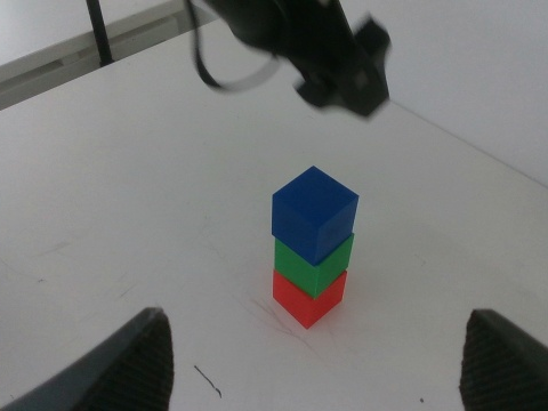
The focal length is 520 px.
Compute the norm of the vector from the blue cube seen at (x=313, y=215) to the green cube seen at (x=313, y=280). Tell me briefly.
Estimated: 74 mm.
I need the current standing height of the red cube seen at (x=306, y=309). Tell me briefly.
Its top is 47 mm up.
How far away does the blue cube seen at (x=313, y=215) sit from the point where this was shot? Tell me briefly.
397 mm or so.
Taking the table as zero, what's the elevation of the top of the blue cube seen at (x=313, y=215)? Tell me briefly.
Its top is 156 mm up.
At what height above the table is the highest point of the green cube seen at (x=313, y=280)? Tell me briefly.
Its top is 100 mm up.
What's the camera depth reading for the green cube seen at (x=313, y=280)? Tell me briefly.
Depth: 444 mm.
